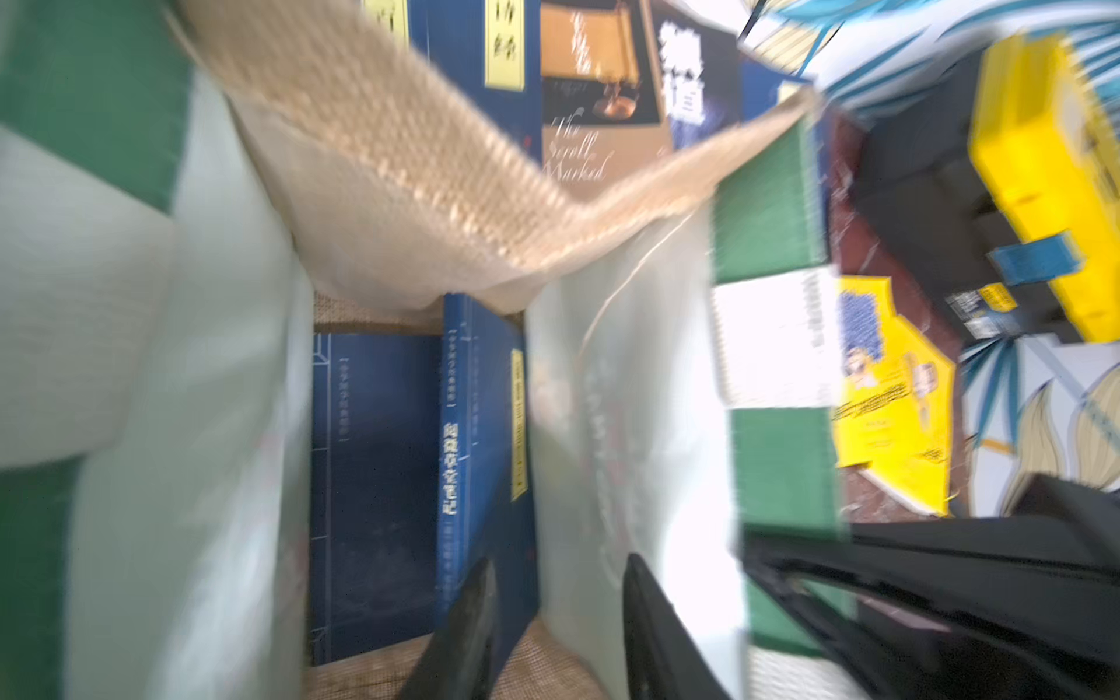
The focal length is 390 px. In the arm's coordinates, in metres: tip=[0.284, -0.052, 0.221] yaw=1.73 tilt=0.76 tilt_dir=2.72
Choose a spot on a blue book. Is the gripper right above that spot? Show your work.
Blue book: at (487, 523)
Going straight down, the gripper lands at: (469, 501)
Gap right in the picture ≈ 0.014 m
Gap up in the picture ≈ -0.014 m
Picture right, in the arm's axes = (cos(yaw), sin(yaw)) = (cos(1.73), sin(1.73)) = (-0.159, 0.987)
Picture up, in the arm's axes = (-sin(yaw), cos(yaw)) = (-0.987, -0.159)
Move = gap right · picture right + gap up · picture up = 0.014 · (-0.159, 0.987) + (-0.014) · (-0.987, -0.159) = (0.012, 0.016) m
Target = tip + move = (0.284, -0.052) + (0.012, 0.016) = (0.296, -0.036) m
Length of the move = √(0.012² + 0.016²) = 0.02000 m
Lined up (within 0.02 m)? 0.02000 ≥ 0.02, so no
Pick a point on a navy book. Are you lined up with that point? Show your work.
Navy book: at (375, 399)
Going straight down, the gripper lands at: (469, 501)
Gap right in the picture ≈ -0.035 m
Gap up in the picture ≈ 0.043 m
Picture right, in the arm's axes = (cos(yaw), sin(yaw)) = (cos(1.73), sin(1.73)) = (-0.159, 0.987)
Picture up, in the arm's axes = (-sin(yaw), cos(yaw)) = (-0.987, -0.159)
Move = gap right · picture right + gap up · picture up = -0.035 · (-0.159, 0.987) + 0.043 · (-0.987, -0.159) = (-0.037, -0.041) m
Target = tip + move = (0.284, -0.052) + (-0.037, -0.041) = (0.247, -0.093) m
Length of the move = √((-0.037)² + (-0.041)²) = 0.055 m
Lined up (within 0.02 m)? 0.055 ≥ 0.02, so no
